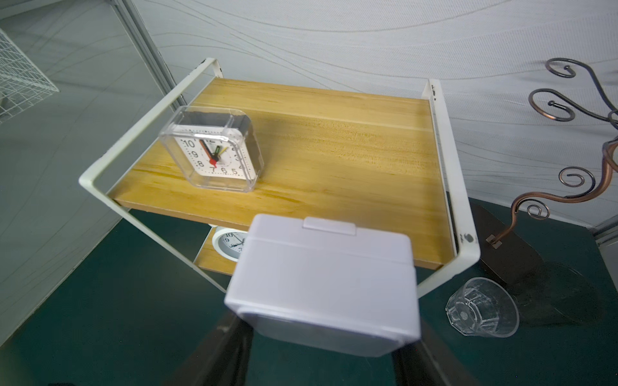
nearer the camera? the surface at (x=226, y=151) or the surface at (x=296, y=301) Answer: the surface at (x=296, y=301)
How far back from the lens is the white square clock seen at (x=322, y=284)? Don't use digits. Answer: three inches
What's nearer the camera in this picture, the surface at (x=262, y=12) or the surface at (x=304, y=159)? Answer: the surface at (x=304, y=159)
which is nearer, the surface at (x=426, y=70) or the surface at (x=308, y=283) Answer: the surface at (x=308, y=283)
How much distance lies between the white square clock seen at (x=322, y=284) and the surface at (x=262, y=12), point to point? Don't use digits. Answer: twenty inches
